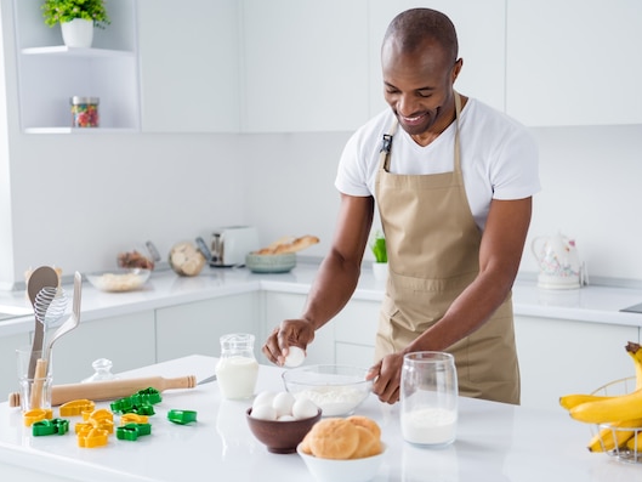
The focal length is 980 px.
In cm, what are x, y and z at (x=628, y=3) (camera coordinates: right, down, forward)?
(102, -79, 323)

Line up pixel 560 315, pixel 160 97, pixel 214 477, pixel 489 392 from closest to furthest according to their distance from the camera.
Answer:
pixel 214 477, pixel 489 392, pixel 560 315, pixel 160 97

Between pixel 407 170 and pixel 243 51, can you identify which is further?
pixel 243 51

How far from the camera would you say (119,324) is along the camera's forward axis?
134 inches

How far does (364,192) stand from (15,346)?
1.27 meters

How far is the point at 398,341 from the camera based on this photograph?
249 centimetres

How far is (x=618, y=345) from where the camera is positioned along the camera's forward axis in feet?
10.2

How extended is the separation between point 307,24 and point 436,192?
6.16ft

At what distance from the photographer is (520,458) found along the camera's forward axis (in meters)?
1.63

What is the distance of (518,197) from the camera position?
2.23 metres

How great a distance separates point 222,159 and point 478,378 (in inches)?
96.5

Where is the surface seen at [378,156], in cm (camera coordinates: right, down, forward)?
(14, -21, 247)

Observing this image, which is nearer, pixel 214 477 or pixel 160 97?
pixel 214 477

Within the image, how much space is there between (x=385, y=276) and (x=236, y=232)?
81 centimetres

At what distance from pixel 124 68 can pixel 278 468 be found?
267 cm

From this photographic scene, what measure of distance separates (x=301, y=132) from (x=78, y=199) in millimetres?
1100

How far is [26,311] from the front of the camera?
3.23m

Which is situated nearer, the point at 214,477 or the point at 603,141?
the point at 214,477

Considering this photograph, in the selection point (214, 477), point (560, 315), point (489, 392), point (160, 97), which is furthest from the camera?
point (160, 97)

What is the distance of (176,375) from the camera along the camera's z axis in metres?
2.32

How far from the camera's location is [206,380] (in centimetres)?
226

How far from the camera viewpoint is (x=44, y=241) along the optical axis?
376 centimetres

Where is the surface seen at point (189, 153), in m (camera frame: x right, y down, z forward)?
(-0.58, -0.39, 4.38)
